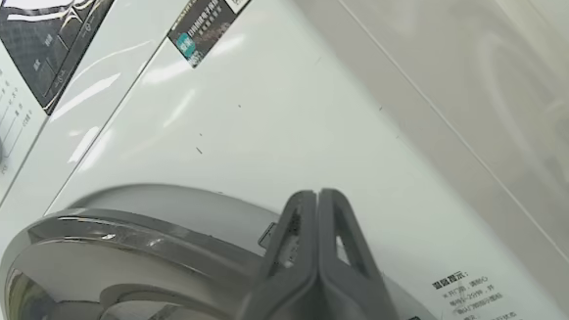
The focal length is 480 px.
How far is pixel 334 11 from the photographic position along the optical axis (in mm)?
235

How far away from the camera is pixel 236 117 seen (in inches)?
9.98

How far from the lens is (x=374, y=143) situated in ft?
0.725

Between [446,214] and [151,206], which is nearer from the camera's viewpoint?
[446,214]

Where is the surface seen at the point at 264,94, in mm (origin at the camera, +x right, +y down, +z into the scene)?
(-10, -33, 238)

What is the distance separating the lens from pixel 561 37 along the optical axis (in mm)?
862

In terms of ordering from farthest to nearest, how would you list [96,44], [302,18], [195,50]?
[96,44] → [195,50] → [302,18]

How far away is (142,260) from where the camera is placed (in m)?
0.263

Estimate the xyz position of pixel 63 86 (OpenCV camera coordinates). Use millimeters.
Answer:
(-145, -49, 316)

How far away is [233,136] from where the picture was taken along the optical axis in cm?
26.1

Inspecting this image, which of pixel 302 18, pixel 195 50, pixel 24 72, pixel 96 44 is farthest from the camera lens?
pixel 24 72

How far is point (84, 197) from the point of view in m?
0.355

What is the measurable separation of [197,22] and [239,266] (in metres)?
0.122

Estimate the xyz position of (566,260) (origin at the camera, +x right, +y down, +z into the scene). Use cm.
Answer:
(15.0, 5.4, 25.4)

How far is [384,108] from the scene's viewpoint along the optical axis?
214 millimetres

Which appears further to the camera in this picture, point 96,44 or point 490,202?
point 96,44

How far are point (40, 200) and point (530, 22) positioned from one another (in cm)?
85.6

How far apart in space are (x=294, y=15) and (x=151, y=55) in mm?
94

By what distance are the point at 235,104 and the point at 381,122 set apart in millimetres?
79

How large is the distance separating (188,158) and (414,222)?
134 mm

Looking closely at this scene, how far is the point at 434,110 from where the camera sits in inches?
9.80

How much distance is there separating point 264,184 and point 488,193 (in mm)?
115

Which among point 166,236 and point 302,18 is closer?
point 302,18
